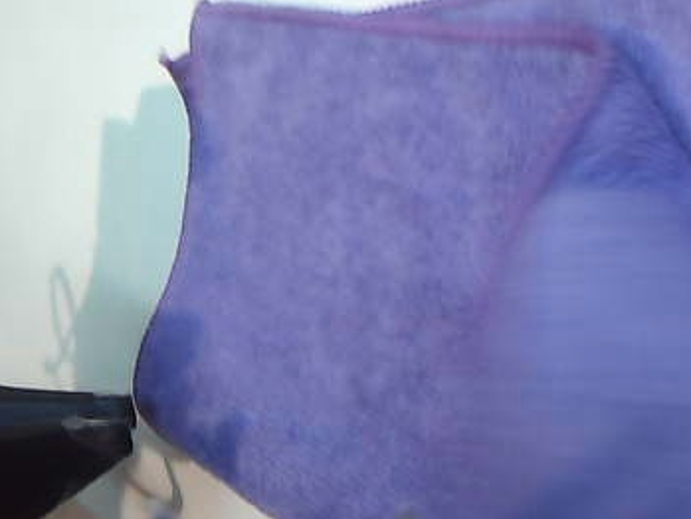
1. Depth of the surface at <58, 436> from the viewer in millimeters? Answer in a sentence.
Its depth is about 273 millimeters.
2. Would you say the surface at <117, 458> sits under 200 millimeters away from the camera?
no
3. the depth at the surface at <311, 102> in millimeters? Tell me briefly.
Close to 258 millimeters.
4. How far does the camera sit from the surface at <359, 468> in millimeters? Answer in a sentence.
I'd estimate 253 millimeters.
